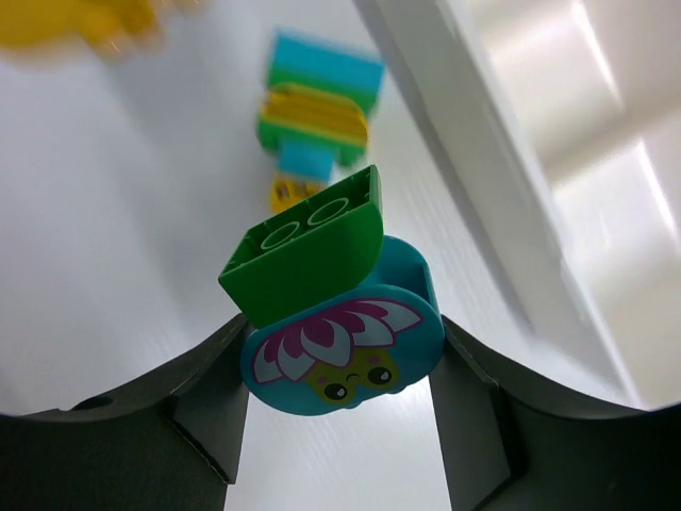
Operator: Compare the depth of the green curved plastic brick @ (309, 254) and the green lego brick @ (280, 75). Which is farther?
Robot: The green lego brick.
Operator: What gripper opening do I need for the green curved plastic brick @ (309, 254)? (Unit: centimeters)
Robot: Approximately 5cm.
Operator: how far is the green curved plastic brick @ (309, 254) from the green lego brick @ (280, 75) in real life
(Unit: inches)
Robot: Approximately 6in.
